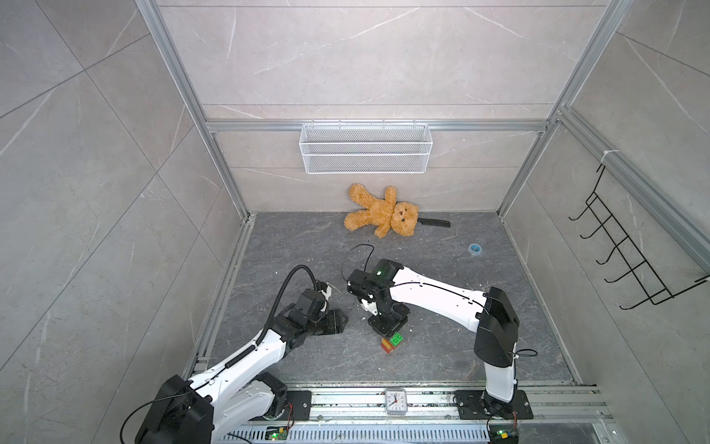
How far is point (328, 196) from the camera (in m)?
1.19
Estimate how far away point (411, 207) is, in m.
1.13
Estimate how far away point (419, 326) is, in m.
0.90
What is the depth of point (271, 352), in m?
0.55
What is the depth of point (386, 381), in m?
0.81
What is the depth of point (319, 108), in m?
0.90
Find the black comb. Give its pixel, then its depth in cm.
(445, 223), 119.9 cm
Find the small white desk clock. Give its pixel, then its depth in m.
(396, 402), 0.744 m
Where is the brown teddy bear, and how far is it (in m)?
(387, 215), 1.136 m
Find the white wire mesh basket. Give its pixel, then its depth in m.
(412, 150), 0.908 m
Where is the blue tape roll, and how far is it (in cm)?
(474, 249), 110.1 cm
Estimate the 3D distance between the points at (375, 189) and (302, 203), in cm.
34.1
